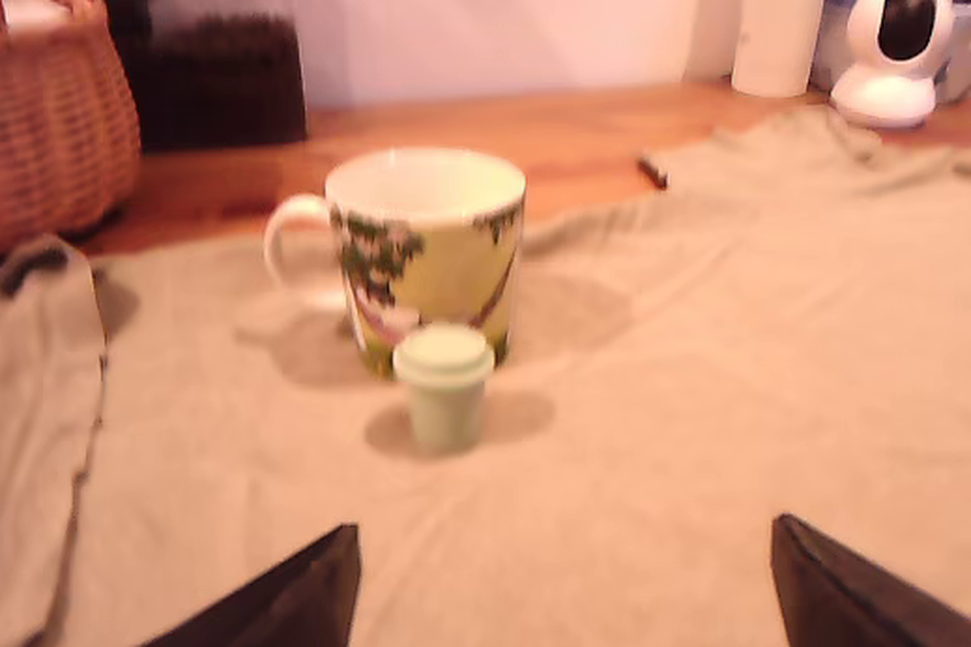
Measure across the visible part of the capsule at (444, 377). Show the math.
Actual span ≈ 4.8 cm
Endpoints: (444, 324), (444, 451)
Span in pixels = 451 - 324 = 127 px
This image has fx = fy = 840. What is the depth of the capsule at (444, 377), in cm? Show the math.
Depth = focal length * actual span / span in pixels = 840 * 4.8 / 127 = 31.7 cm
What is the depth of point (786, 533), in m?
0.121
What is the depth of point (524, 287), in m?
0.437
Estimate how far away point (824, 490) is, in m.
0.305
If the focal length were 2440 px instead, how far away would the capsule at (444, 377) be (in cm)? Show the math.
Depth = focal length * actual span / span in pixels = 2440 * 4.8 / 127 = 92.2 cm
